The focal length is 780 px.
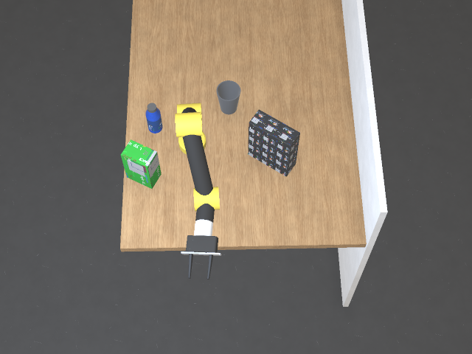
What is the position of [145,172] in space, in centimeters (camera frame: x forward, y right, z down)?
(243.5, -28.1, -1.5)

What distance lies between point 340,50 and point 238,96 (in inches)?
17.95

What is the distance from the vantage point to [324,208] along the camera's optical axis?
250.0 cm

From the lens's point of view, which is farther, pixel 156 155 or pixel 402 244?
pixel 402 244

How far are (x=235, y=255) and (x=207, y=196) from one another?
0.813 m

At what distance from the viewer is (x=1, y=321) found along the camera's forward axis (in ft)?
9.712

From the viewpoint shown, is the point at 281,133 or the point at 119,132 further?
the point at 119,132

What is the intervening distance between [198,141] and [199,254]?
329mm

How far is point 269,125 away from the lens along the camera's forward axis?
2400 millimetres

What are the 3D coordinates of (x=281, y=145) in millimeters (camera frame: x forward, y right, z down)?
(2399, 139, -96)

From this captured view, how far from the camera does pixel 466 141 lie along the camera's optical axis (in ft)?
10.876

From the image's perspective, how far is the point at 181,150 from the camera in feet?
8.496

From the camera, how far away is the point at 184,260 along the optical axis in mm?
3072

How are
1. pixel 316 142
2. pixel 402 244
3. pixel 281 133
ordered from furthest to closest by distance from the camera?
1. pixel 402 244
2. pixel 316 142
3. pixel 281 133

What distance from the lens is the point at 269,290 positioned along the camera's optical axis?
3.017 metres

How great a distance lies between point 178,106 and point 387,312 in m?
1.191

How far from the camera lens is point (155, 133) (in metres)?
2.624
